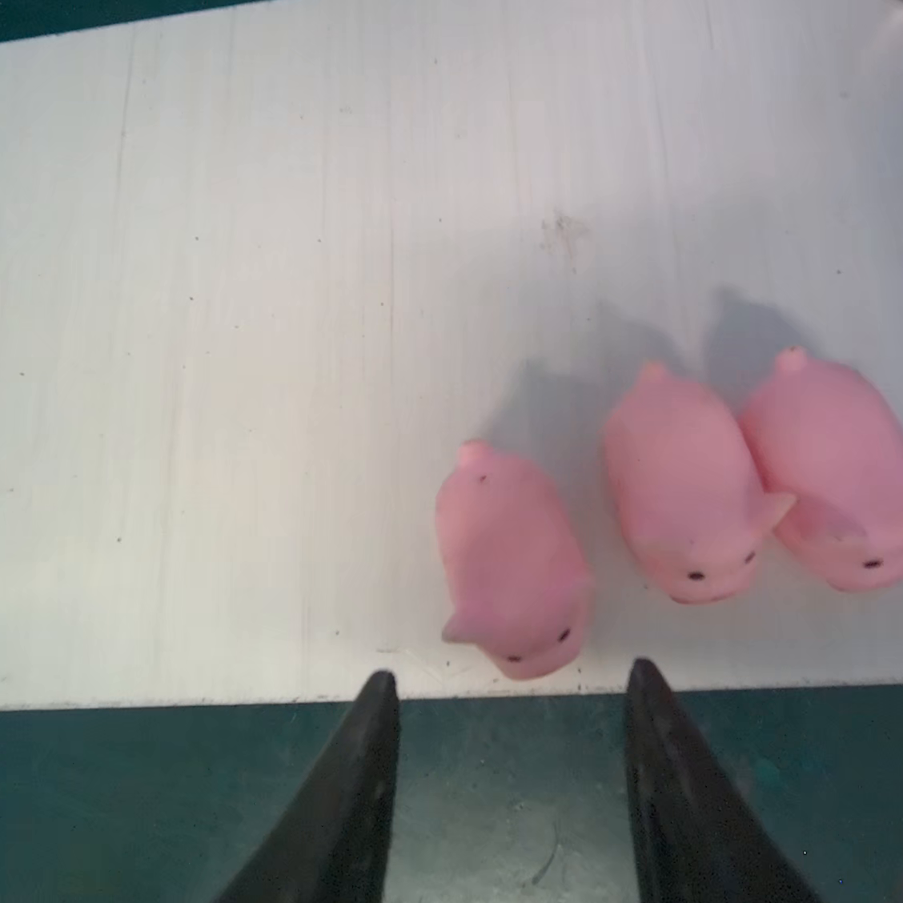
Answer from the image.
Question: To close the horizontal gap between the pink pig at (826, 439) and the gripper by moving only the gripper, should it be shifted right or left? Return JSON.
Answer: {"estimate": "right"}

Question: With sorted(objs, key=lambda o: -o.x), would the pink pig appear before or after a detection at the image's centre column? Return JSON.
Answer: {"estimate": "before"}

